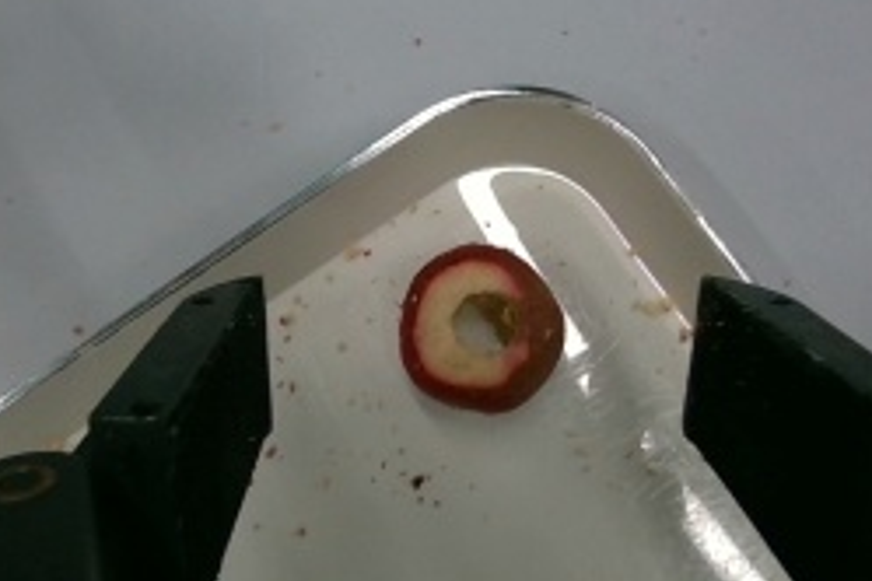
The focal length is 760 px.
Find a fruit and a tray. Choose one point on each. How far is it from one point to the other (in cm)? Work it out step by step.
Fruit: at (481, 313), depth: about 13.2 cm
Tray: at (478, 554), depth: about 13.8 cm
Offset in the image plane: about 4.4 cm
Depth offset = 13.8 - 13.2 = 0.6 cm
Distance = sqrt(offset in the image plane^2 + depth offset^2) = sqrt(4.4^2 + 0.6^2) = 4.4 cm
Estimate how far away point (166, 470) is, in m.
0.065
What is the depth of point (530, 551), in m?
0.138
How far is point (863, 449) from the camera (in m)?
0.067
